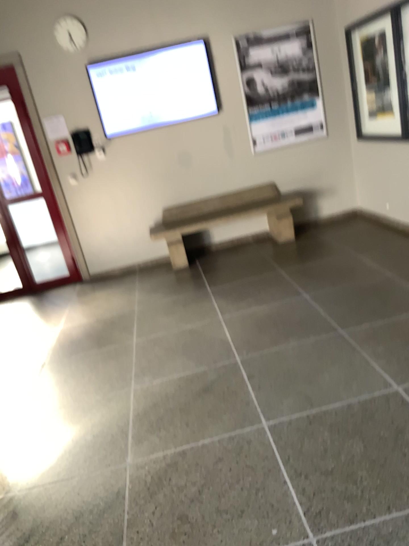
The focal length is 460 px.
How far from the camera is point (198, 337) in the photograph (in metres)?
3.27

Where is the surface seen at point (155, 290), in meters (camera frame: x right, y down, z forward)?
(-0.49, 0.18, 4.48)

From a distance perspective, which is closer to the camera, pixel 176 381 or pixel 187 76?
pixel 176 381

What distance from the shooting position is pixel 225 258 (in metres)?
4.91

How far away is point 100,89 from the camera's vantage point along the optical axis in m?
4.73

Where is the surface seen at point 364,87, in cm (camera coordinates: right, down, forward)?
(158, -182, 454)

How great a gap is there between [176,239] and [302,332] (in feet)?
7.46

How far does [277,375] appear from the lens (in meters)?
2.60

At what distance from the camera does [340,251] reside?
4.31 metres

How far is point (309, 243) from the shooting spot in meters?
4.78

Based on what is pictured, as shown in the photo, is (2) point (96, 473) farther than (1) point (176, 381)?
No

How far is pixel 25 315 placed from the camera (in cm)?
463

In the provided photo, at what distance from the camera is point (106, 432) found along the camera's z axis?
2.46 m

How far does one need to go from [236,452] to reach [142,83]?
12.9ft

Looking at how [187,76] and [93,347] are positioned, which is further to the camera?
[187,76]

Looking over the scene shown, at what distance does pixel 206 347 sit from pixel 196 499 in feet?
4.16

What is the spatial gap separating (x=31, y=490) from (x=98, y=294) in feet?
8.94

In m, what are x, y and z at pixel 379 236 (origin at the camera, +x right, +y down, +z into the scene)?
(1.71, -0.34, 4.52)

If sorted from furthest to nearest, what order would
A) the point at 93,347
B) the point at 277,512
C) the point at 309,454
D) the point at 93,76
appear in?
the point at 93,76 > the point at 93,347 > the point at 309,454 > the point at 277,512

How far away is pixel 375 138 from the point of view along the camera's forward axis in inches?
180

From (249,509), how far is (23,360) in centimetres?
239

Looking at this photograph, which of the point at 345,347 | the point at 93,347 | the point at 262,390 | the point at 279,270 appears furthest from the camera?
the point at 279,270

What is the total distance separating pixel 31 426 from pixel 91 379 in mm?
483
